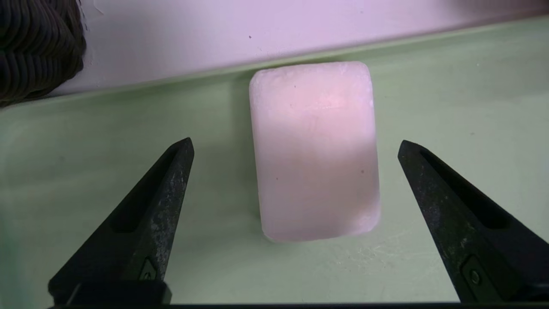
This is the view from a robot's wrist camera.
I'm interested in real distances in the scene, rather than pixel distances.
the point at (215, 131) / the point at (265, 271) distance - 3.5 in.
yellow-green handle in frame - No.
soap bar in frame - Yes.
